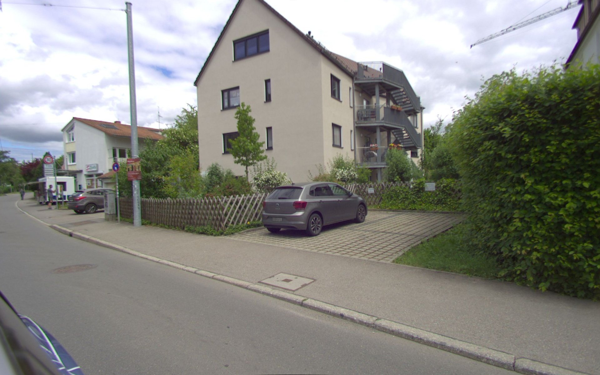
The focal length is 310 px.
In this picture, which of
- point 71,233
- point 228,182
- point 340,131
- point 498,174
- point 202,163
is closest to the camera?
point 498,174

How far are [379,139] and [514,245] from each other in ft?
71.5

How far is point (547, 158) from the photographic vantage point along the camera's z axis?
150 inches

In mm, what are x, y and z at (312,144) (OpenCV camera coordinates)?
(909, -2211, 17081)

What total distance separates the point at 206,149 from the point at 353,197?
46.1 ft

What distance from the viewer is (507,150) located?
4.11 m

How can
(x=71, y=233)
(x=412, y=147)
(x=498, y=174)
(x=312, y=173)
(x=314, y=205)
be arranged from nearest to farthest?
(x=498, y=174)
(x=314, y=205)
(x=71, y=233)
(x=312, y=173)
(x=412, y=147)

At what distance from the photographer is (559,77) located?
12.5 feet

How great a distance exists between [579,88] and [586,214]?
4.57ft

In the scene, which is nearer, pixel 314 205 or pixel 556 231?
pixel 556 231

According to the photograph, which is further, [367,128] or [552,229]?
[367,128]

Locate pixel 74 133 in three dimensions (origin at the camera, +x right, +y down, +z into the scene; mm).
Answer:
(-27890, -6535, 39366)

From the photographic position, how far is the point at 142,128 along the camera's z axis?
46031 mm

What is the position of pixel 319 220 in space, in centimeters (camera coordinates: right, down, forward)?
(66, 91, 854)

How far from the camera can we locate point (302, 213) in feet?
26.6

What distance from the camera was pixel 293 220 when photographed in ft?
26.6

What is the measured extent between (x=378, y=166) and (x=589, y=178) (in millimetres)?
17713

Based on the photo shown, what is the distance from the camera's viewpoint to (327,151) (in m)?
17.1

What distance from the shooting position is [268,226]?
8.63 meters

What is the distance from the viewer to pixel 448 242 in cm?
662

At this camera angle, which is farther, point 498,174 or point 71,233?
point 71,233

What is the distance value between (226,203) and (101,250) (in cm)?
365

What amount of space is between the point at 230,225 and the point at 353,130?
1375 cm
